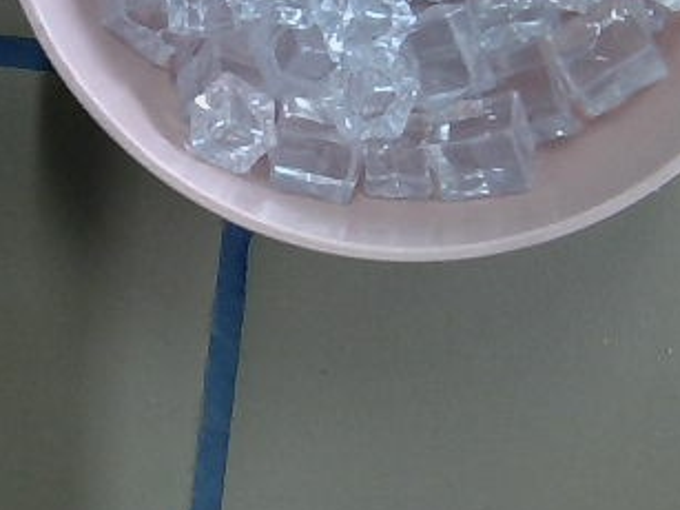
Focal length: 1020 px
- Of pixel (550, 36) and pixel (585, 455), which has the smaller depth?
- Pixel (550, 36)
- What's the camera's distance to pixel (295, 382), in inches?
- 13.8 inches
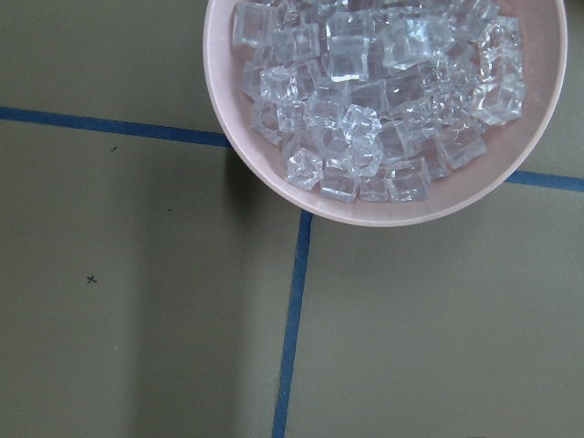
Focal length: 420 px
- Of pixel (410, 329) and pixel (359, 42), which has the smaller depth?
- Pixel (359, 42)
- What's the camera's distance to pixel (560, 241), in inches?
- 13.3 inches
